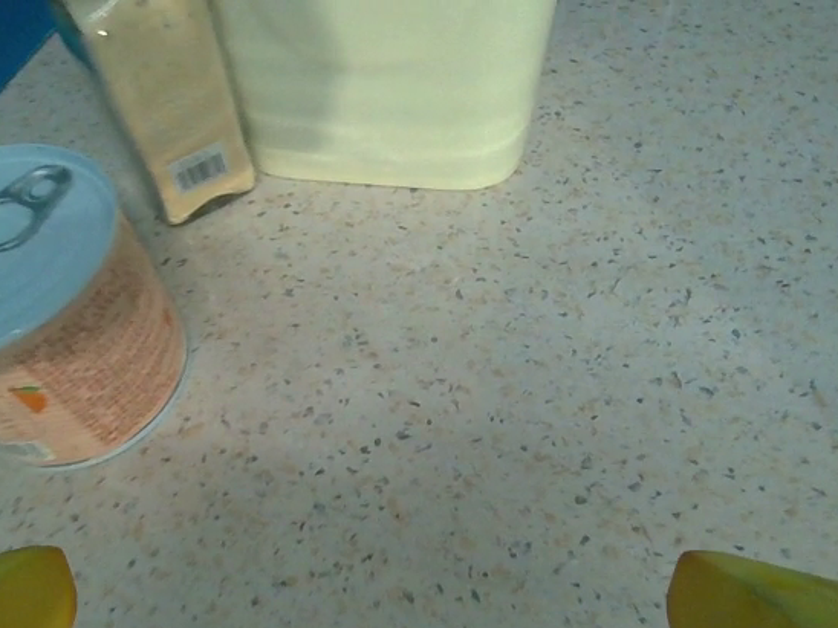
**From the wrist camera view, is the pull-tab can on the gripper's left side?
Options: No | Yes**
Yes

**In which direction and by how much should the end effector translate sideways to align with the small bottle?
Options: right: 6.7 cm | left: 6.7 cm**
left: 6.7 cm

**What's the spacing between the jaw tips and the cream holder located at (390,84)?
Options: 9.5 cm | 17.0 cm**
17.0 cm

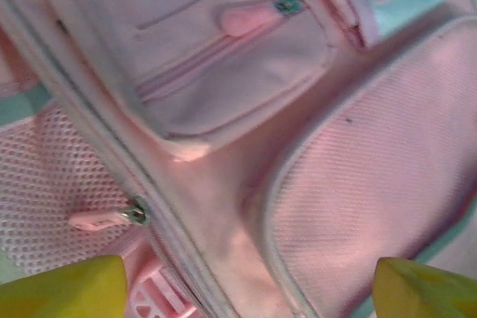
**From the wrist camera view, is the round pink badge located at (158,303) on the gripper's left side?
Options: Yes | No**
Yes

